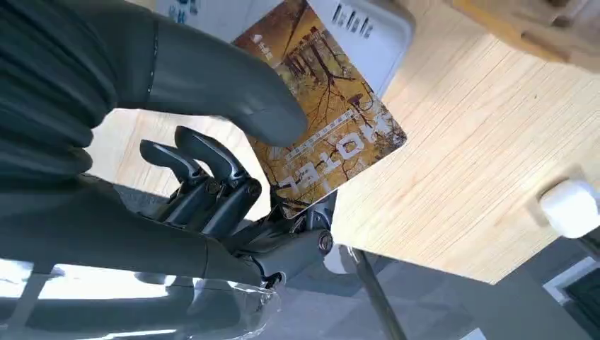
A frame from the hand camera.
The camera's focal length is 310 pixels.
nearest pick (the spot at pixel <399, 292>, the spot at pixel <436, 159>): the spot at pixel <436, 159>
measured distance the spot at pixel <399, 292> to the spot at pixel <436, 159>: 195.7 cm
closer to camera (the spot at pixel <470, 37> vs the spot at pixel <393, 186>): the spot at pixel <470, 37>
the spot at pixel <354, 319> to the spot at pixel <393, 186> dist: 210.6 cm
